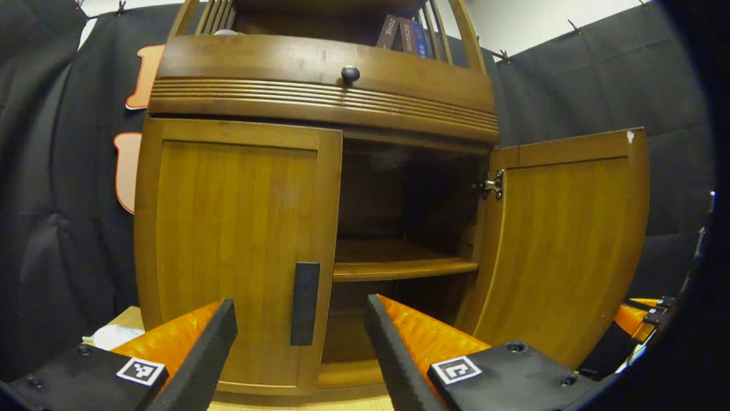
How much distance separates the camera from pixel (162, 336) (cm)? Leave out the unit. 7.9
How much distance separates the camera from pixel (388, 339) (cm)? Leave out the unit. 10.5
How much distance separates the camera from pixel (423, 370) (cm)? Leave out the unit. 8.1
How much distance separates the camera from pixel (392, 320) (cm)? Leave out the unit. 12.2
